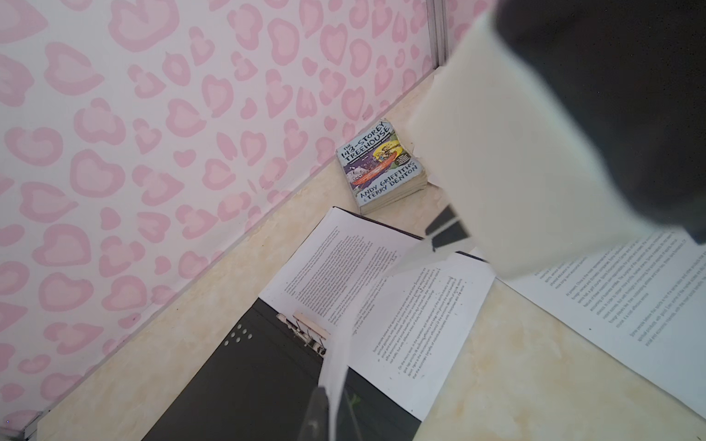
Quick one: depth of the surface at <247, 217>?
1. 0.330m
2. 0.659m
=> 2
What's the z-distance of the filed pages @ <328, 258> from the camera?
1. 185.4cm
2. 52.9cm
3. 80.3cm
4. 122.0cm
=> 2
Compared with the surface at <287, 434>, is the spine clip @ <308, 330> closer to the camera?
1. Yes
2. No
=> 2
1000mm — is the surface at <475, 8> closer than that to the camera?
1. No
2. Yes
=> 2
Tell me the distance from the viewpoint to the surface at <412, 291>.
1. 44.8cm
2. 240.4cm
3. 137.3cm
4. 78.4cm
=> 1
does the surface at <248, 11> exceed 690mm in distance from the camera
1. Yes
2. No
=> 2
